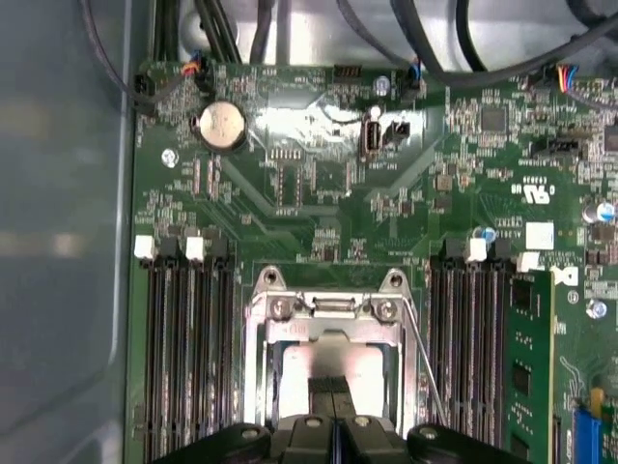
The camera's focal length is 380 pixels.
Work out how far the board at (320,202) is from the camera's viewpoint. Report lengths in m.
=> 0.172
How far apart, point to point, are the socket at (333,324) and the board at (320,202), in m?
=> 0.054
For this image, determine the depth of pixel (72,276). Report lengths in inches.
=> 5.2
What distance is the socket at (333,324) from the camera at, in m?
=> 0.164
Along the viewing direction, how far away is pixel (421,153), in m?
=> 0.174
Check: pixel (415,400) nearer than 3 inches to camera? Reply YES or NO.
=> NO
